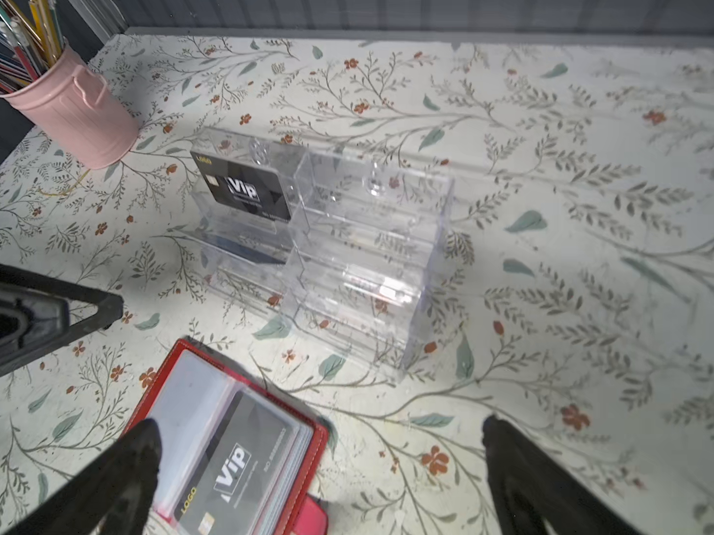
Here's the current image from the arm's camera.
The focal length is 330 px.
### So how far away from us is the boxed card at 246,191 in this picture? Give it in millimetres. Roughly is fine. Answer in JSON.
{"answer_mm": 249}

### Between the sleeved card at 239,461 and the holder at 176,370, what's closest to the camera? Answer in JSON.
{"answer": "sleeved card"}

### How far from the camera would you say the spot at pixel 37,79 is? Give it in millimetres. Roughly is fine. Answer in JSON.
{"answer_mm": 311}

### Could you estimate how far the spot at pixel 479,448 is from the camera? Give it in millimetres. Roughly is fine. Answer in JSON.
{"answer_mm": 228}

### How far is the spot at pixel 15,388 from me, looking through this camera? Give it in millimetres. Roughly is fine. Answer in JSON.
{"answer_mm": 298}

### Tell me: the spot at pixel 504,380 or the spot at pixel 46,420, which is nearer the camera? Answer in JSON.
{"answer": "spot at pixel 504,380"}

